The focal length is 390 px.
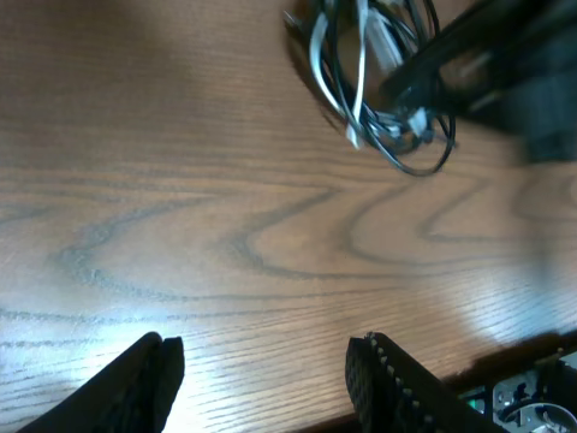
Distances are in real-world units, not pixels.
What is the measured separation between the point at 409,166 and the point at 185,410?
280 mm

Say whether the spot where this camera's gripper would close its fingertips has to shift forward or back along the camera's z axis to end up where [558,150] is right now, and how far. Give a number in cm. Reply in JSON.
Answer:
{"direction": "forward", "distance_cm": 7.3}

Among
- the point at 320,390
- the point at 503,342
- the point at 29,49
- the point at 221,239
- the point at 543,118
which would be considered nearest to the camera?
the point at 543,118

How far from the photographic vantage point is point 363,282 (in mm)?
350

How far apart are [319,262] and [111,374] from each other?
0.867ft

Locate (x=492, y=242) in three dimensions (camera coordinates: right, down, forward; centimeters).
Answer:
(21.9, 2.8, 43.3)

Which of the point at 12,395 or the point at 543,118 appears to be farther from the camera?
the point at 12,395

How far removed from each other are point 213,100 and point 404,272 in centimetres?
23.3

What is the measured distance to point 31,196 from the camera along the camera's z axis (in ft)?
0.739

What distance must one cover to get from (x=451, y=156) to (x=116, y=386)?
394 millimetres

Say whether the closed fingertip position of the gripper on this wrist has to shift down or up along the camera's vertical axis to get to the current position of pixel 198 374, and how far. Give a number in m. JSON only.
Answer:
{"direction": "down", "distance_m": 0.081}

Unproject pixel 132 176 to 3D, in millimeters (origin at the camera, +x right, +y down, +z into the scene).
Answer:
(-103, -27, 253)

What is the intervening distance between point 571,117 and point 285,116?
189 millimetres

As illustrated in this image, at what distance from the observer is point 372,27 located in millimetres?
325

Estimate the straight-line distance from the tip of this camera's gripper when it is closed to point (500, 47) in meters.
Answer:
0.165

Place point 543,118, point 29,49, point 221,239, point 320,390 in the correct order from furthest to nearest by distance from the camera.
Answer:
point 320,390 > point 221,239 > point 29,49 > point 543,118

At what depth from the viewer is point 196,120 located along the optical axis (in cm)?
27.2

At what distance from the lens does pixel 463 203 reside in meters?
0.409

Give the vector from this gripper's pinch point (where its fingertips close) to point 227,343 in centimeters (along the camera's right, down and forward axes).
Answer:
(-4.0, 6.1, 19.5)

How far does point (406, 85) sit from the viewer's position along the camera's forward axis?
0.222 meters

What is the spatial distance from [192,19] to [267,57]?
6.0cm

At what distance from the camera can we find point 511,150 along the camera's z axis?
44.4 centimetres

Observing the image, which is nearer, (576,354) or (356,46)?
(356,46)

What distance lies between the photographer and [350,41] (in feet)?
1.086

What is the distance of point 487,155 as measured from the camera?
16.70 inches

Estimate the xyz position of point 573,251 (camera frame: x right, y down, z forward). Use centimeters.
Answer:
(36.0, 4.5, 51.1)

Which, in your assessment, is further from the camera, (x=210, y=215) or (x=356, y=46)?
(x=356, y=46)
